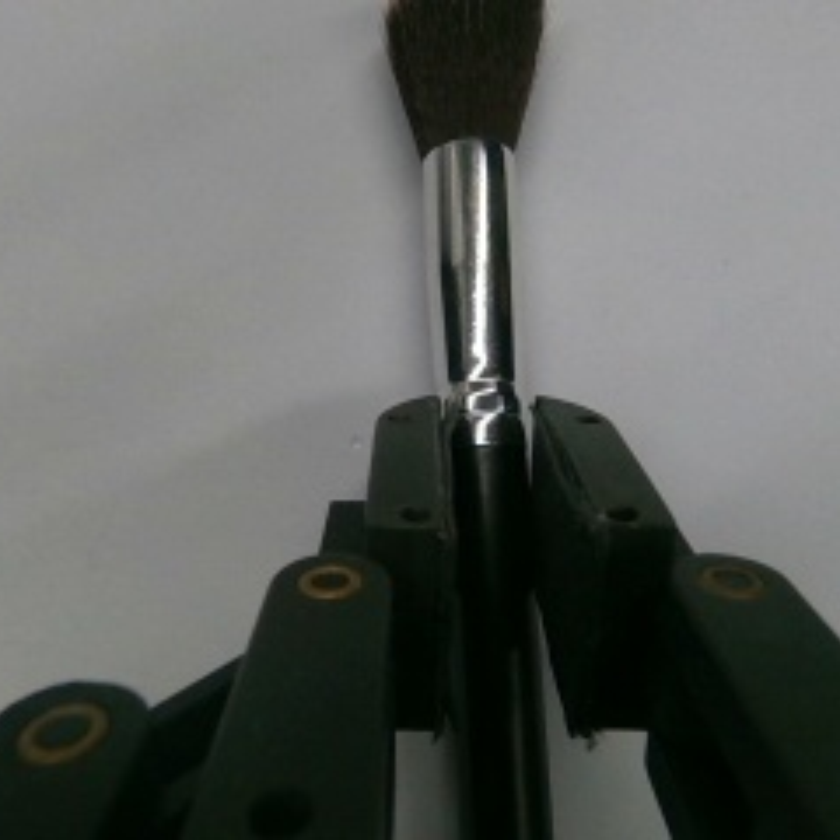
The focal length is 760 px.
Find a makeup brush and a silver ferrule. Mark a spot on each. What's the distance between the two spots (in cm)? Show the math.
Makeup brush: at (463, 43), depth ≈ 10.3 cm
Silver ferrule: at (467, 166), depth ≈ 10.0 cm
Gap in the image plane ≈ 1.8 cm
Depth gap = 10.3 - 10.0 = 0.3 cm
Total distance = sqrt(gap in the image plane^2 + depth gap^2) = sqrt(1.8^2 + 0.3^2) = 1.8 cm
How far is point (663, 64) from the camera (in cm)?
12.8
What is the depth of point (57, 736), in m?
0.053
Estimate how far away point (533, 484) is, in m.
0.091
